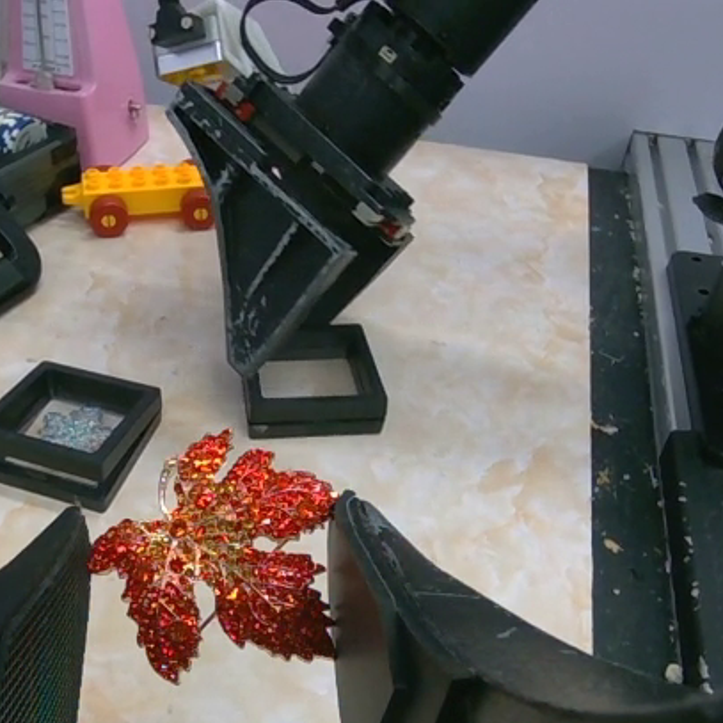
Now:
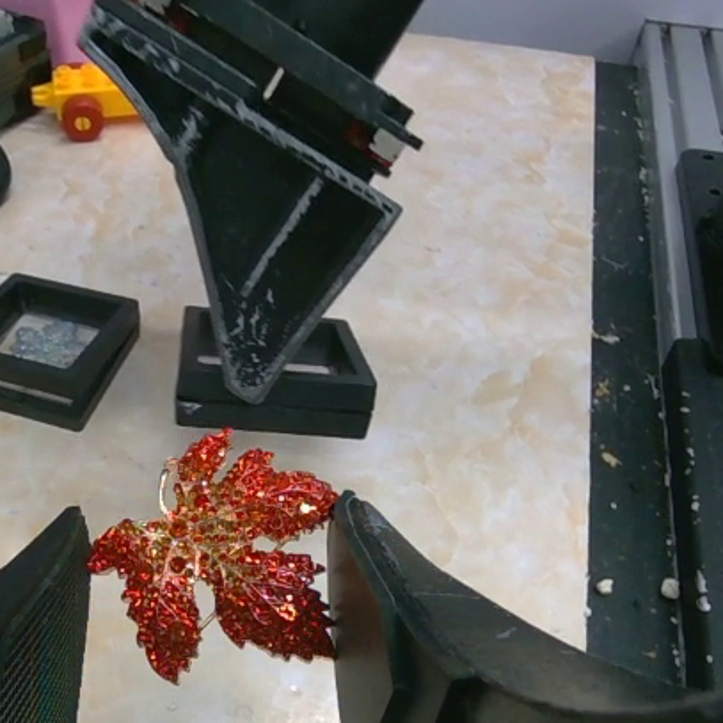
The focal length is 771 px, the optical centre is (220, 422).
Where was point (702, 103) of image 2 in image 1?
[689, 208]
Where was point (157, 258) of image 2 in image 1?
[178, 348]
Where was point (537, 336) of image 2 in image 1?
[538, 427]
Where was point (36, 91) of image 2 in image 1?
[66, 191]
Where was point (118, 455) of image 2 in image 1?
hidden
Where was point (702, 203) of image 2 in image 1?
[692, 302]
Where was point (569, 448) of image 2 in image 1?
[572, 534]
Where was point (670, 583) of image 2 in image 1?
[674, 668]
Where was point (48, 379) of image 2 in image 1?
[75, 462]
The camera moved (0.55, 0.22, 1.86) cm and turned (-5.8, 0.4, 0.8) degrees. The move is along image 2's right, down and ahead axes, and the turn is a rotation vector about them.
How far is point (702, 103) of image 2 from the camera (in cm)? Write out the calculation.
Same point in image 1: (689, 208)
Lens distortion: too large to triangulate
Depth by eye ≈ 52.7 cm
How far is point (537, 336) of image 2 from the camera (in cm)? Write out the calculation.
Same point in image 1: (538, 427)
Lens distortion: small
Without the rotation = (538, 427) rotated by (5.8, -0.4, -0.8) degrees = (533, 344)
Disparity in y = 344 − 336 = 8 px, too small to triangulate
Depth by eye ≈ 37.9 cm
